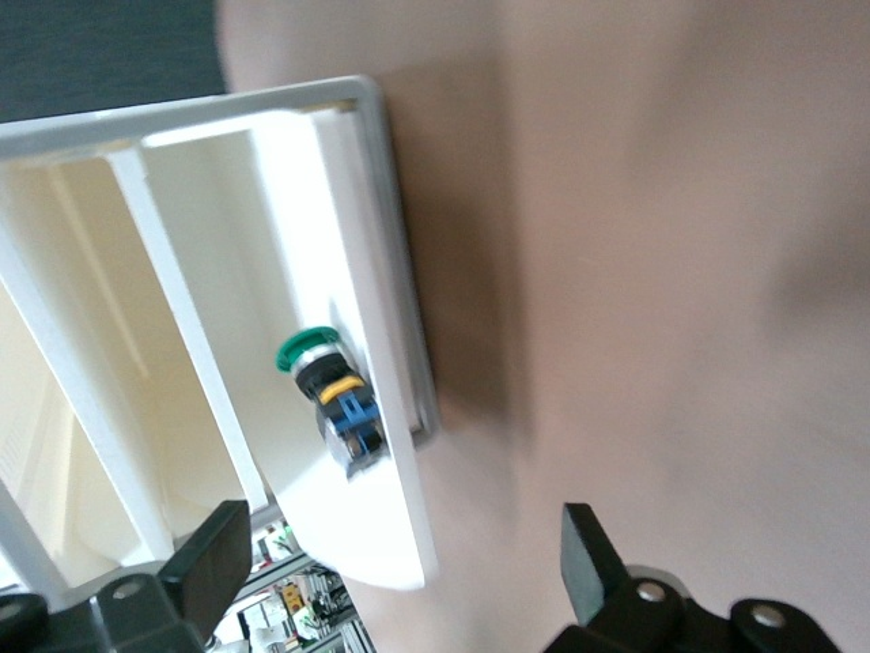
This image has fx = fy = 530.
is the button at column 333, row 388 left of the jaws Yep
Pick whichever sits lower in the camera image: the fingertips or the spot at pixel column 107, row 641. The spot at pixel column 107, row 641
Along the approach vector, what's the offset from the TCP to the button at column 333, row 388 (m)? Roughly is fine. Around 0.19 m
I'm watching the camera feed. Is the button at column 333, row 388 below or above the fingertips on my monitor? Above
